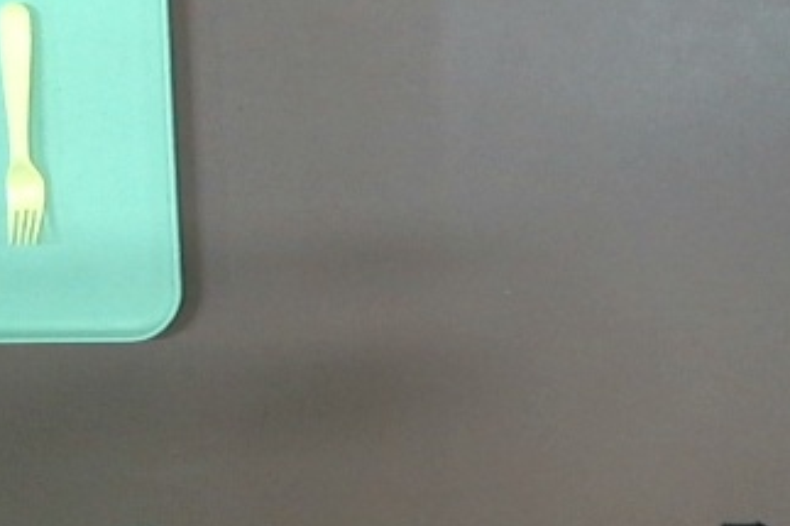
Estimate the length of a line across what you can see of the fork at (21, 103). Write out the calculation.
Actual span ~ 15.8 cm
Edge pixels: (16, 3), (28, 242)
Span in pixels = sqrt((28 - 16)**2 + (242 - 3)**2) = 239 px
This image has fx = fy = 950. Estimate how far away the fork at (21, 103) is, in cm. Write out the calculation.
Depth = focal length * actual span / span in pixels = 950 * 15.8 / 239 = 62.8 cm
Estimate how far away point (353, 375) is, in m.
0.634
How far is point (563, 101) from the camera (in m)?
0.615
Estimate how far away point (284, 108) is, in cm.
62.0
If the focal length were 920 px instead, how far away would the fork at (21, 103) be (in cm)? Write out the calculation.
Depth = focal length * actual span / span in pixels = 920 * 15.8 / 239 = 60.8 cm
